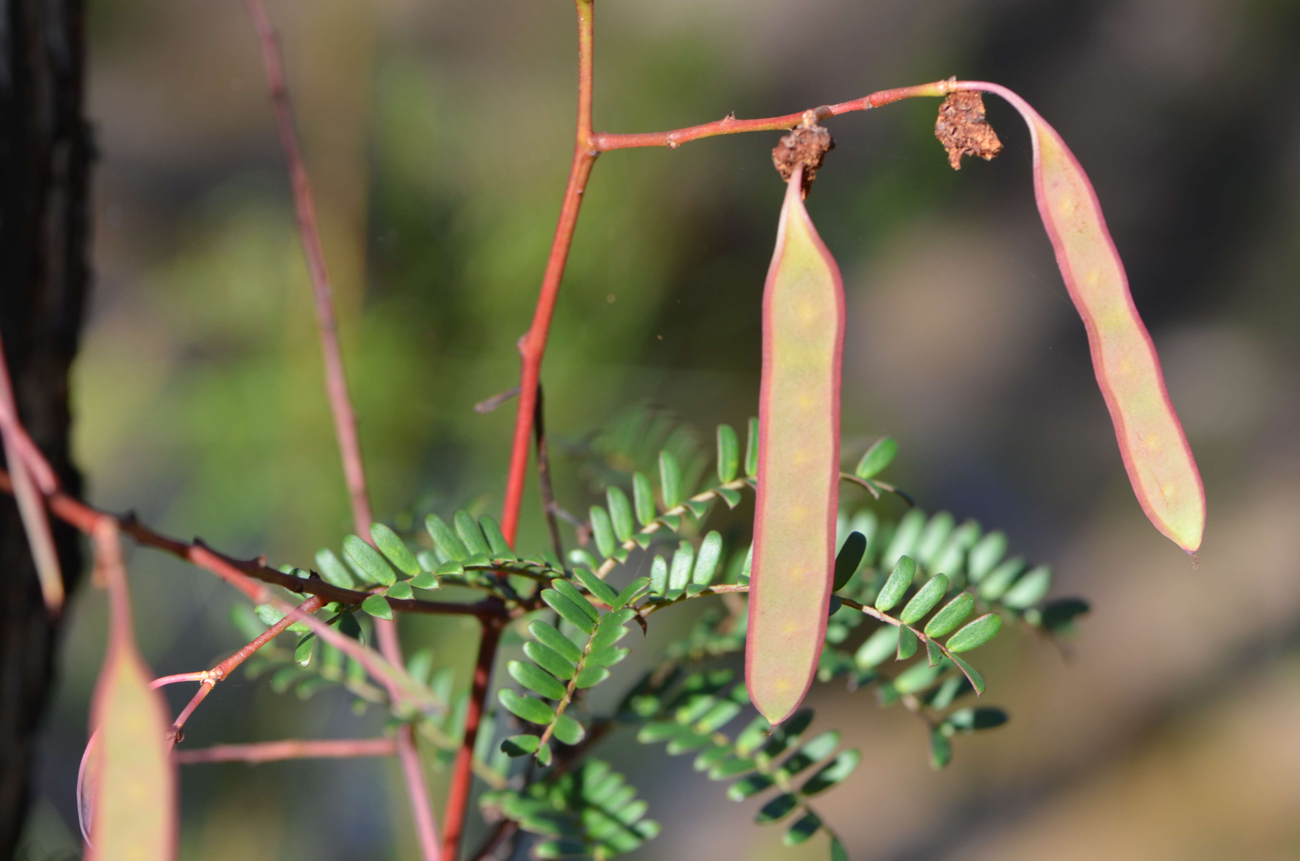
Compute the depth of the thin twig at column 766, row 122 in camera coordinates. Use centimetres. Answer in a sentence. Seen from the camera, the thin twig at column 766, row 122 lies at a depth of 10.6 cm.
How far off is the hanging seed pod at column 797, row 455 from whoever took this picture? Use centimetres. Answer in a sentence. The estimated depth of the hanging seed pod at column 797, row 455 from the camera is 10.1 cm.
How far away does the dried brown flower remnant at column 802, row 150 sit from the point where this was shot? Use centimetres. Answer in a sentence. The distance from the camera to the dried brown flower remnant at column 802, row 150 comes out to 10.7 cm.
